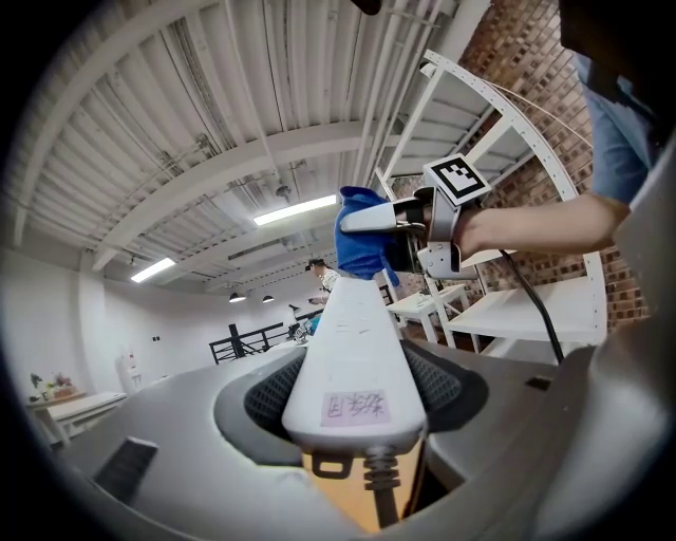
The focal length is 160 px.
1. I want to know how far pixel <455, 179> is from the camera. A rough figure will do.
0.13m
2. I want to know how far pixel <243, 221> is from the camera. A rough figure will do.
2.53m
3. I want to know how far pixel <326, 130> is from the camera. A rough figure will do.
1.40m
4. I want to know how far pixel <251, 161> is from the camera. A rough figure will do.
1.28m
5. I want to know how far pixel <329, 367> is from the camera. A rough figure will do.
0.07m
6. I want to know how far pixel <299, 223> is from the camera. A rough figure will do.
3.03m
